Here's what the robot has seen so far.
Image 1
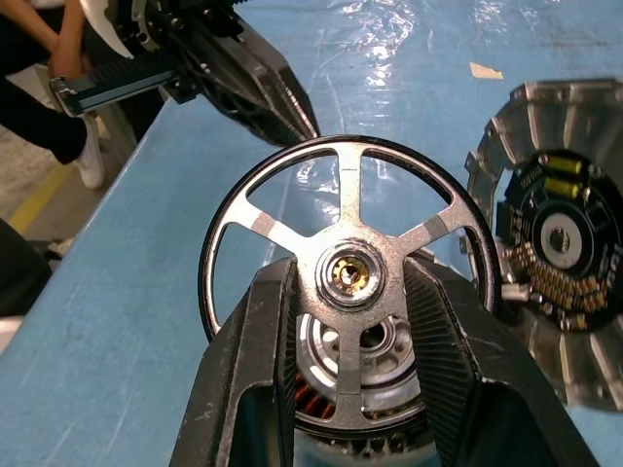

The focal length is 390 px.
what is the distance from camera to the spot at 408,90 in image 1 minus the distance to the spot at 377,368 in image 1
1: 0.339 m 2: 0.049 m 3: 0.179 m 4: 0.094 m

3: 0.179 m

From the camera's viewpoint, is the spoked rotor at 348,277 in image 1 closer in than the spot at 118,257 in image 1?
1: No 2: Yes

2: Yes

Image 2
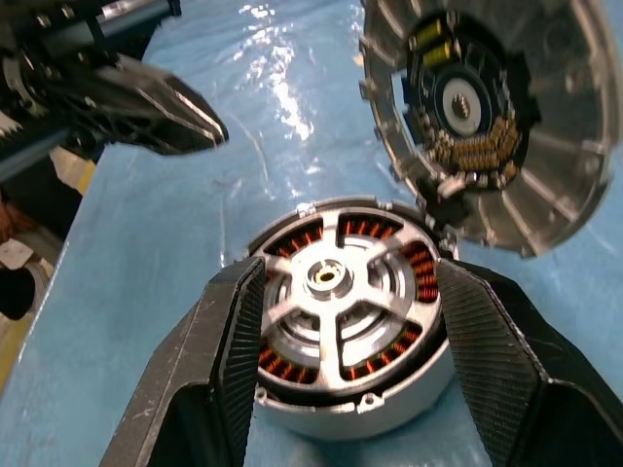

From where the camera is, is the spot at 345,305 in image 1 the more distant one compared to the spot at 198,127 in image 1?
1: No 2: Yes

1: No

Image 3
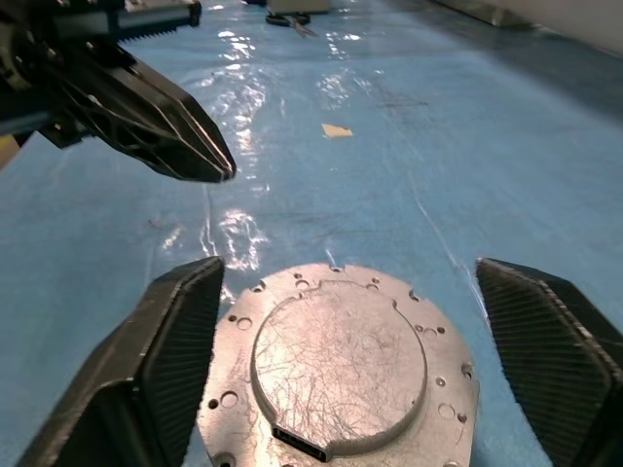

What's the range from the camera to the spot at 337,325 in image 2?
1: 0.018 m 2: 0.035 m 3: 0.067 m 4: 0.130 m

4: 0.130 m

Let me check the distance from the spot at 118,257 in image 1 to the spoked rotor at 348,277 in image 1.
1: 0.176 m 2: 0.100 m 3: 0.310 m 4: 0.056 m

1: 0.176 m

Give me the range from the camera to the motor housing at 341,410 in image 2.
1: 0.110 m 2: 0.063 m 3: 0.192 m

1: 0.110 m

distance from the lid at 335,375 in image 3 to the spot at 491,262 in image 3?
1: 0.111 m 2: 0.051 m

2: 0.051 m

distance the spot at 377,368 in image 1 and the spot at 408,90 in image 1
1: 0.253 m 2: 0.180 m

1: 0.253 m

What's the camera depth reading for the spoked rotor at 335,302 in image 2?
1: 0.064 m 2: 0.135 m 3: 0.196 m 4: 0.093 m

2: 0.135 m

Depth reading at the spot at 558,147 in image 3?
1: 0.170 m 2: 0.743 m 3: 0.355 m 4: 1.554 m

3: 0.355 m

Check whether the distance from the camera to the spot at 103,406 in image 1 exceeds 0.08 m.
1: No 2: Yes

2: Yes

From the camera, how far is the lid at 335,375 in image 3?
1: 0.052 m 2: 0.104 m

2: 0.104 m

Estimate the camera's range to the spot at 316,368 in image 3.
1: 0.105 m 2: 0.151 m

1: 0.105 m

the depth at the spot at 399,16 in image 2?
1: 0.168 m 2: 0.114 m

2: 0.114 m

